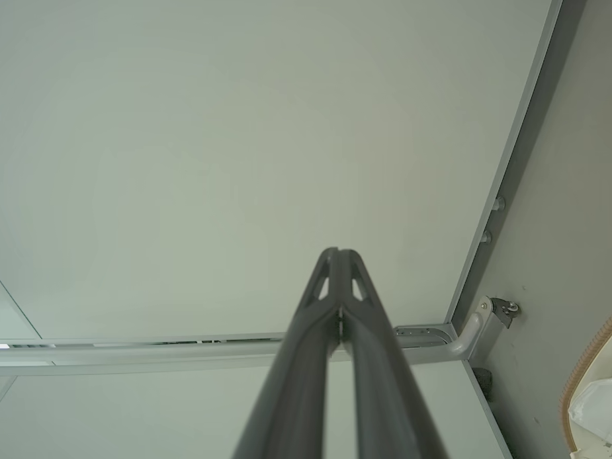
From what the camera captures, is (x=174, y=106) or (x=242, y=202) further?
(x=242, y=202)

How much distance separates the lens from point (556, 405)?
587mm

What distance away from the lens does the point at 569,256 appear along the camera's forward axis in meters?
0.558

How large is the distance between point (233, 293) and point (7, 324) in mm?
576

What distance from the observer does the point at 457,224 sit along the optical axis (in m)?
0.734

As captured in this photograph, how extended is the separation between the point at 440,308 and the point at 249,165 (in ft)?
2.148

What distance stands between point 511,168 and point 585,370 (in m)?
0.499

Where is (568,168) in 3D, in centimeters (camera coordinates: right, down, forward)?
(48.7, -11.3, 55.9)

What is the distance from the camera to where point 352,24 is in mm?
519

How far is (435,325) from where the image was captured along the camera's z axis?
93.1 cm

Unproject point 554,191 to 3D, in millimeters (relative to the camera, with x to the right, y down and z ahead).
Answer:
(488, -75, 595)

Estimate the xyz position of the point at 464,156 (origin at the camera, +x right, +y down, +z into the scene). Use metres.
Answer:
(0.327, -0.150, 0.642)

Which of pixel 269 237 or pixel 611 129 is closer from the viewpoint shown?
pixel 611 129

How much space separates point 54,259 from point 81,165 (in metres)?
0.262

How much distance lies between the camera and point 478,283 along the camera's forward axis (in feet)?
2.876

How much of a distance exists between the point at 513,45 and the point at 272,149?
464 millimetres

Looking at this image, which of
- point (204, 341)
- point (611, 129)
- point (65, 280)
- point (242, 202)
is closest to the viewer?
point (611, 129)

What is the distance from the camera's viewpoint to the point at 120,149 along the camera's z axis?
24.20 inches

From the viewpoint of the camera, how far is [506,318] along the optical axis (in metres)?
0.679

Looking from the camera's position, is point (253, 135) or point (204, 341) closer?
point (253, 135)

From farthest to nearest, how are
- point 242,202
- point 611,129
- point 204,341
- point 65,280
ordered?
point 204,341
point 65,280
point 242,202
point 611,129

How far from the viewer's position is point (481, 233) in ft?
2.456

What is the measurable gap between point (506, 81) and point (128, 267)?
0.879 meters
